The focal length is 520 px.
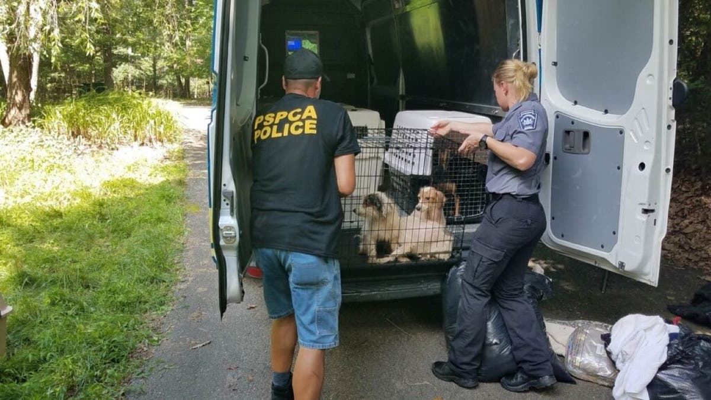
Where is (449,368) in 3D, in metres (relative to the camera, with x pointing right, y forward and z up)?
(0.58, 3.16, -1.04)

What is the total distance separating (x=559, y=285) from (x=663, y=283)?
0.98 metres

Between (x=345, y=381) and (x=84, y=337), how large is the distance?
1.77 meters

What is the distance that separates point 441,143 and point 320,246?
139 cm

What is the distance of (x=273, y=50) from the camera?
6188 mm

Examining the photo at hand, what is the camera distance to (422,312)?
407cm

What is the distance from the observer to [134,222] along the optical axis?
5.91 meters

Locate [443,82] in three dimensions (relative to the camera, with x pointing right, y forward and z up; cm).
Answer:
(87, 508, 116)

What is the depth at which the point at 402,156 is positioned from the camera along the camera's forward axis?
3.58 m

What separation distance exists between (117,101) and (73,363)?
9447 millimetres

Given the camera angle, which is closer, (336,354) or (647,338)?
(647,338)

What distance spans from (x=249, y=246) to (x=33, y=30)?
750 centimetres

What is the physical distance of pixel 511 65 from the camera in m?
2.93

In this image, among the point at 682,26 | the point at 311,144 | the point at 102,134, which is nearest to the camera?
the point at 311,144

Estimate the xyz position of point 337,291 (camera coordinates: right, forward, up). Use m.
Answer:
(-0.09, 2.48, -0.44)

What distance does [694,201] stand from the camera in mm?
6359

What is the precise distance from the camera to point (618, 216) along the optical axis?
295 cm

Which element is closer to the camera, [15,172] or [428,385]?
[428,385]

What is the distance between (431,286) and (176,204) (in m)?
4.41

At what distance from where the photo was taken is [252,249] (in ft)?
8.83

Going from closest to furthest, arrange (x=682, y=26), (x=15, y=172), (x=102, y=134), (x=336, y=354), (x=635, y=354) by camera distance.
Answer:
(x=635, y=354), (x=336, y=354), (x=682, y=26), (x=15, y=172), (x=102, y=134)

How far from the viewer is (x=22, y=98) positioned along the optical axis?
1053 cm

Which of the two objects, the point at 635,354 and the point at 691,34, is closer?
the point at 635,354
